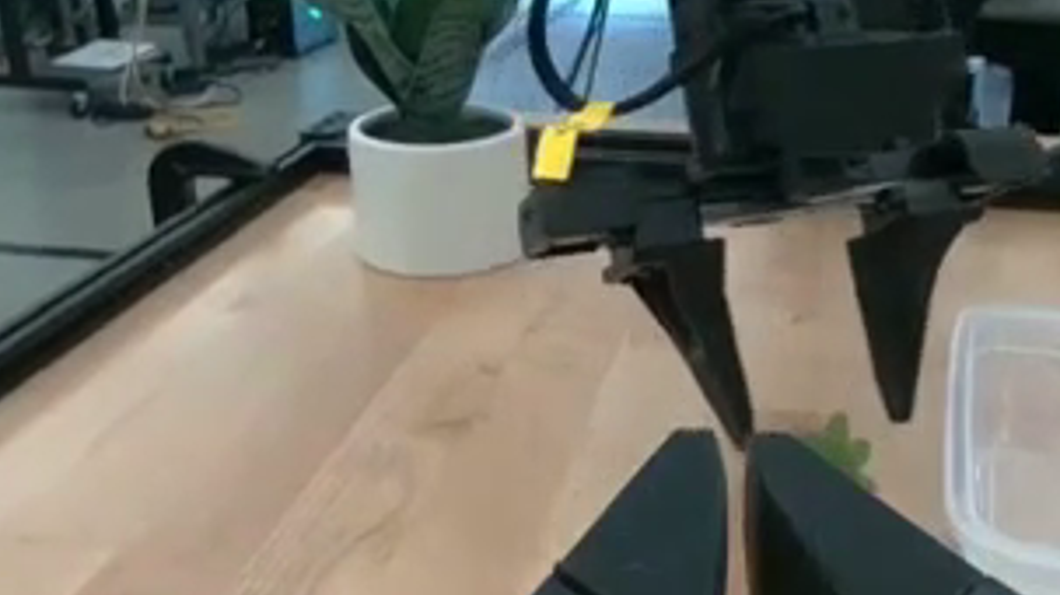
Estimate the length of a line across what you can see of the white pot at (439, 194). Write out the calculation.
Real size ≈ 6.9 cm
Opposite edges: (439, 145), (439, 274)
Apparent size = 274 - 145 = 129 px
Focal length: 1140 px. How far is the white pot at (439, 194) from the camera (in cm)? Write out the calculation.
Depth = focal length · real size / apparent size = 1140 · 6.9 / 129 = 61.0 cm
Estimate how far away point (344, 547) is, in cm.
38.5
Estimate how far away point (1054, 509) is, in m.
0.404
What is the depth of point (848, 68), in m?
0.343
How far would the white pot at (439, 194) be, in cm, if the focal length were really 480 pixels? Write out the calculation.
Depth = focal length · real size / apparent size = 480 · 6.9 / 129 = 25.7 cm
